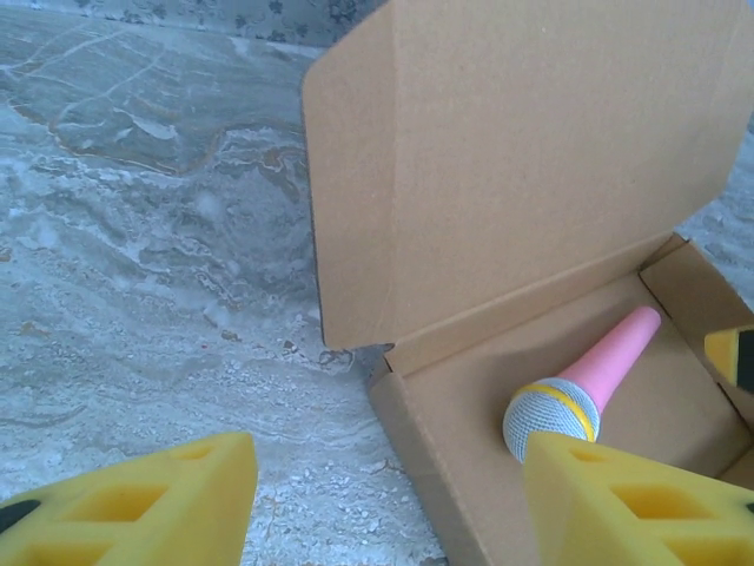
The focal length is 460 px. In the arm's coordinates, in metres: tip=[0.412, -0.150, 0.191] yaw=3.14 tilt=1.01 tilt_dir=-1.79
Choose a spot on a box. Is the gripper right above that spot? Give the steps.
Box: at (511, 153)
Going straight down, the gripper lands at: (281, 512)
Offset right in the picture ≈ 0.073 m
Offset up in the picture ≈ 0.143 m
Picture right, in the arm's axes = (cos(yaw), sin(yaw)) = (cos(3.14), sin(3.14)) = (-1.000, 0.002)
Picture up, in the arm's axes = (-sin(yaw), cos(yaw)) = (-0.002, -1.000)
Move = offset right × picture right + offset up × picture up = 0.073 × (-1.000, 0.002) + 0.143 × (-0.002, -1.000) = (-0.073, -0.143) m
Target = tip + move = (0.412, -0.150) + (-0.073, -0.143) = (0.339, -0.293) m
Distance to move = √((-0.073)² + (-0.143)²) = 0.161 m
Lined up (within 0.02 m)? 0.161 ≥ 0.02, so no
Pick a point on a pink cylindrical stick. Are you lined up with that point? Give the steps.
Pink cylindrical stick: at (601, 370)
Going straight down, the gripper lands at: (281, 512)
Offset right in the picture ≈ 0.192 m
Offset up in the picture ≈ 0.085 m
Picture right, in the arm's axes = (cos(yaw), sin(yaw)) = (cos(3.14), sin(3.14)) = (-1.000, 0.002)
Picture up, in the arm's axes = (-sin(yaw), cos(yaw)) = (-0.002, -1.000)
Move = offset right × picture right + offset up × picture up = 0.192 × (-1.000, 0.002) + 0.085 × (-0.002, -1.000) = (-0.192, -0.085) m
Target = tip + move = (0.412, -0.150) + (-0.192, -0.085) = (0.220, -0.235) m
Distance to move = √((-0.192)² + (-0.085)²) = 0.210 m
Lined up (within 0.02 m)? 0.210 ≥ 0.02, so no
